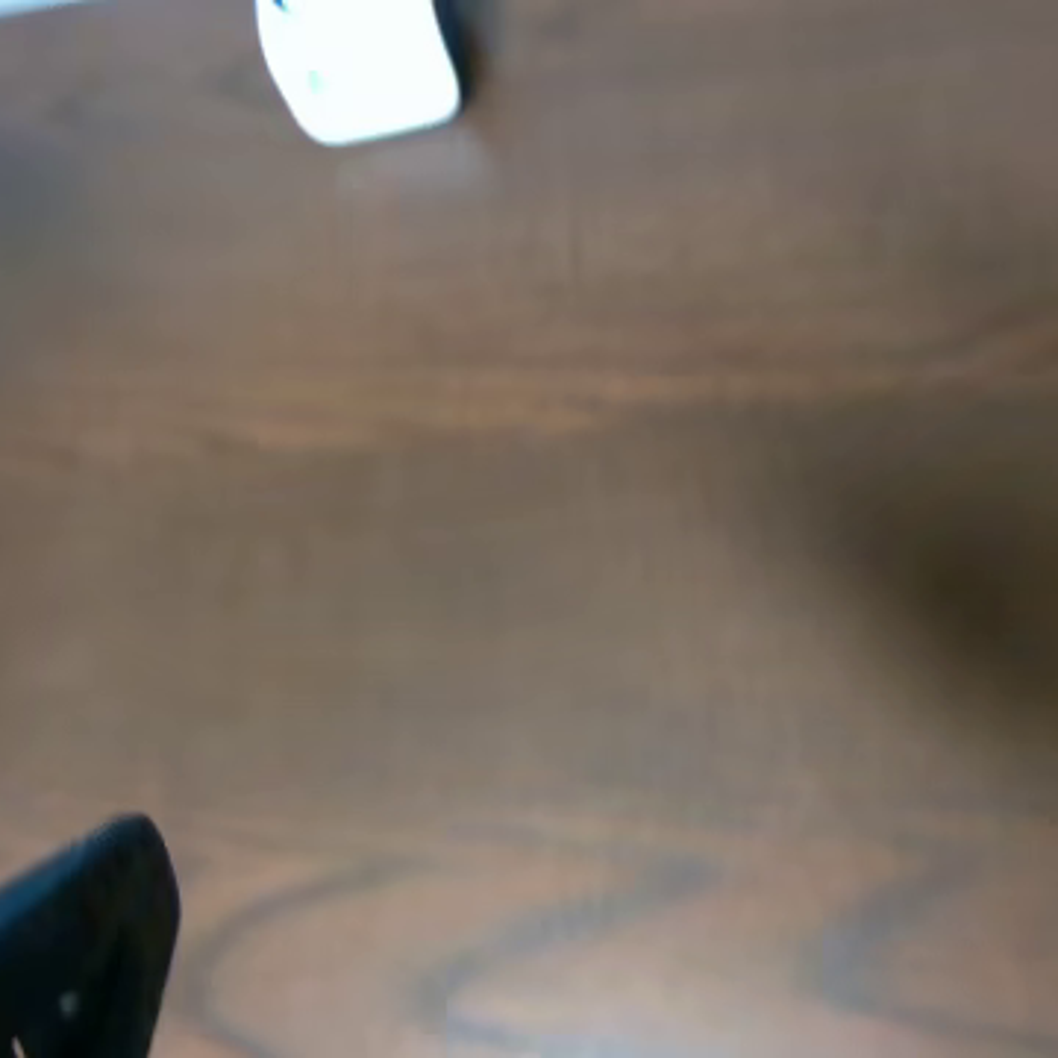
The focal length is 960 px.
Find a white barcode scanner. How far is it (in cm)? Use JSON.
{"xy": [362, 54], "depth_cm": 45.3}
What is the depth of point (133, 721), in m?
0.398
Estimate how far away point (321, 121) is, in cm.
49.2
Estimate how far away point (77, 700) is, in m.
0.407
